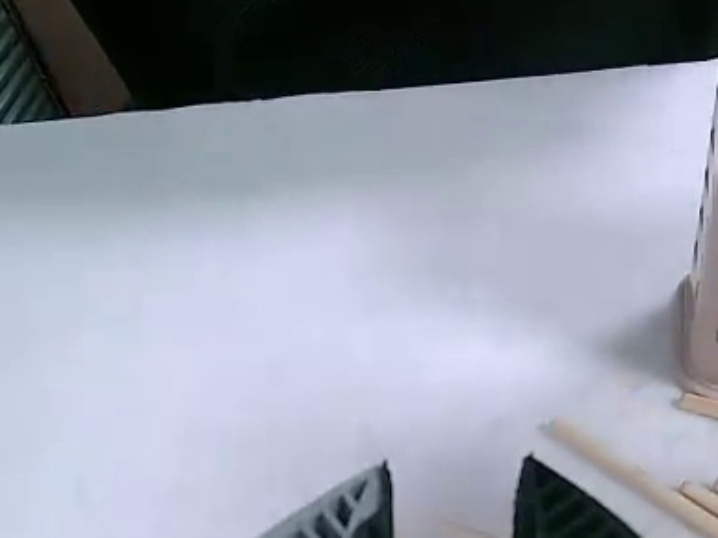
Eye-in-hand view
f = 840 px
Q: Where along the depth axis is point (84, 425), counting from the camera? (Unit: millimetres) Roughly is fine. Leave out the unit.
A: 310
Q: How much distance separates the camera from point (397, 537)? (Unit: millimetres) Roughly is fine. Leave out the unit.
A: 251
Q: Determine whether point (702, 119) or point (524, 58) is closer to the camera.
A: point (702, 119)
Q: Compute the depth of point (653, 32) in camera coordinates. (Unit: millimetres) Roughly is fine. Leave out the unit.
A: 537
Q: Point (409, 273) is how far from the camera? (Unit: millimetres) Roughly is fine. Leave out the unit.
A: 344
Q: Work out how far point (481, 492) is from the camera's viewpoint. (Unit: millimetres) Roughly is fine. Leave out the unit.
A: 258
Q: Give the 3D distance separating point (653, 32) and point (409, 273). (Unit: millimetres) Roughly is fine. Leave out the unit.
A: 299
